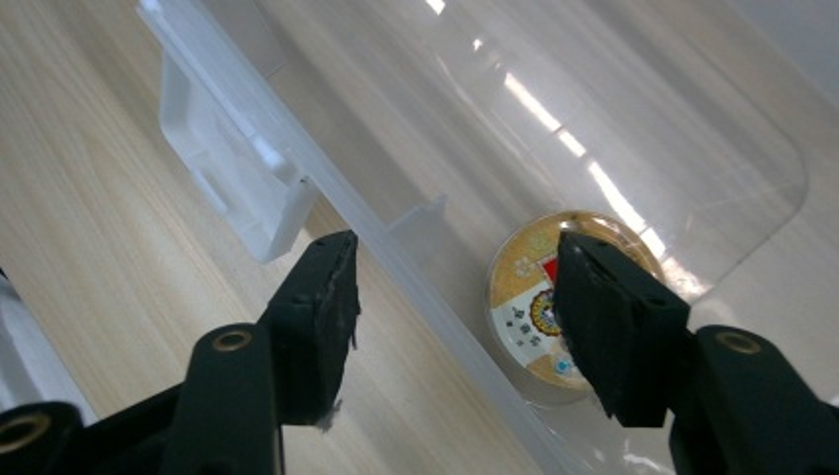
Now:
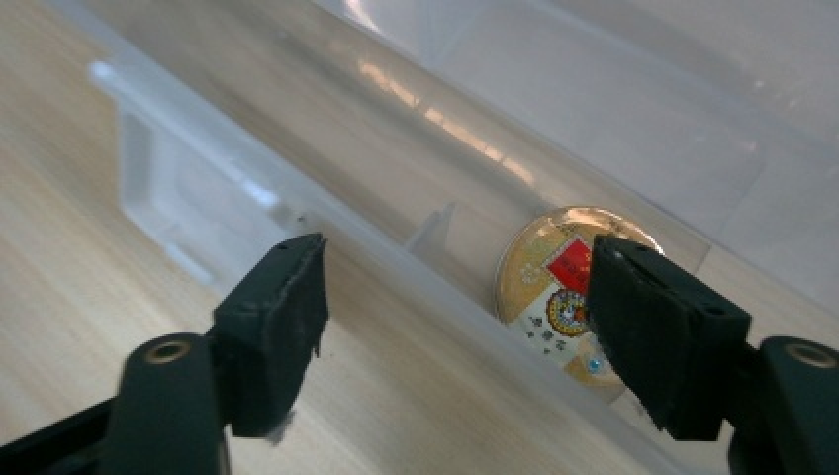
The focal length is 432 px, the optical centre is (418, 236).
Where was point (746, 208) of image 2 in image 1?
out of view
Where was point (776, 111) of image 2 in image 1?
out of view
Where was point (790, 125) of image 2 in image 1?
out of view
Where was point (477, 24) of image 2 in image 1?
out of view
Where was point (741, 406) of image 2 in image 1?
on the gripper
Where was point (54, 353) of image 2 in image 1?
[176, 191]
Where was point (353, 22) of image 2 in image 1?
out of view
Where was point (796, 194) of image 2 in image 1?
out of view
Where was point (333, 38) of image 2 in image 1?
out of view
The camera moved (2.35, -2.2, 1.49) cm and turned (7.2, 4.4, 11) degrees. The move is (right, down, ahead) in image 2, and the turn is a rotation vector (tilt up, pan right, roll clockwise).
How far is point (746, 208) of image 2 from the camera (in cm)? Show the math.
Same point in image 1: out of view, so can't triangulate
Depth by eye ≈ 20.2 cm
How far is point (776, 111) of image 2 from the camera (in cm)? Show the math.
Same point in image 1: out of view, so can't triangulate
Depth by eye ≈ 21.7 cm
